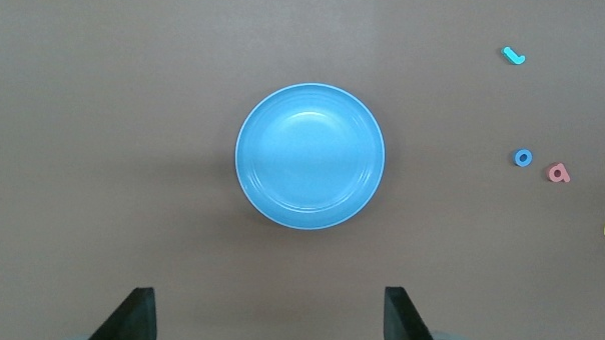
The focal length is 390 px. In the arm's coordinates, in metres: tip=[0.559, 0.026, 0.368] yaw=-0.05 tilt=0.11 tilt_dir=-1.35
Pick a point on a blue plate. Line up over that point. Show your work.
Blue plate: at (309, 154)
Spot straight below the gripper: (279, 141)
Gap right in the picture ≈ 0.039 m
Gap up in the picture ≈ -0.019 m
Picture right, in the arm's axes = (cos(yaw), sin(yaw)) = (cos(-0.05), sin(-0.05)) = (0.999, -0.050)
Picture up, in the arm's axes = (-sin(yaw), cos(yaw)) = (0.050, 0.999)
Move = gap right · picture right + gap up · picture up = 0.039 · (0.999, -0.050) + (-0.019) · (0.050, 0.999) = (0.038, -0.021) m
Goal = tip + move = (0.559, 0.026) + (0.038, -0.021) = (0.597, 0.005) m
Distance to move = √(0.038² + (-0.021)²) = 0.043 m
Lined up already (within 0.02 m)? 0.043 ≥ 0.02, so no
